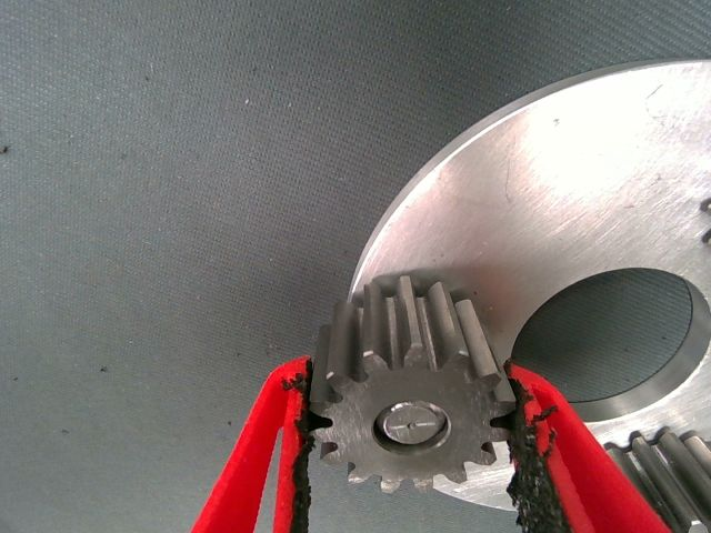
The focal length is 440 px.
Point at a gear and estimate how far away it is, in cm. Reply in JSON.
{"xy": [411, 388], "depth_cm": 8.0}
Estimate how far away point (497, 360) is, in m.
0.083
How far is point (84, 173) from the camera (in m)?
0.101
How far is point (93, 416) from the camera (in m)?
0.140
